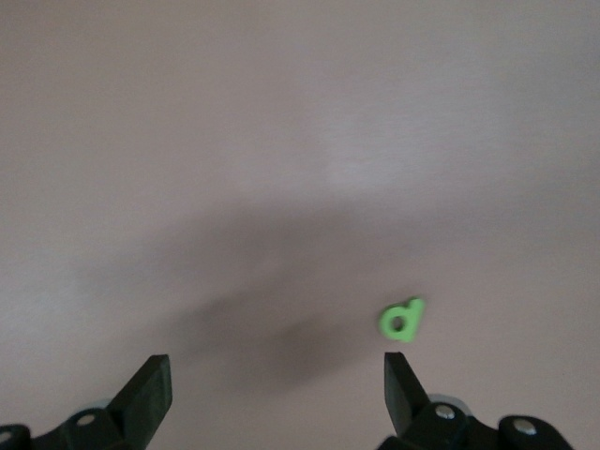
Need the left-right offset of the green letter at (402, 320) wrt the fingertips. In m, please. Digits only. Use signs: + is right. 0.084
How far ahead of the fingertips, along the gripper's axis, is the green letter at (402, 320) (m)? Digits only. 0.092
